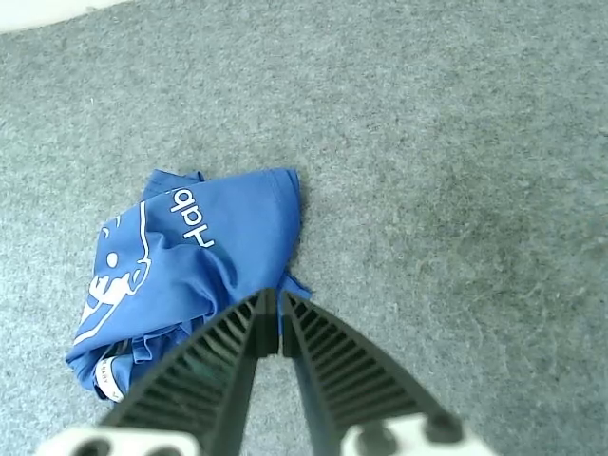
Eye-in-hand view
In terms of depth, which comes first from the camera: the blue shirt @ (190, 276) or the spot at pixel (244, 32)? -> blue shirt @ (190, 276)
Which is at less depth: the spot at pixel (43, 440) or the spot at pixel (200, 426)? -> spot at pixel (200, 426)
Estimate the camera's range to the spot at pixel (94, 365). (in centimeters) Digits only. -> 31.8
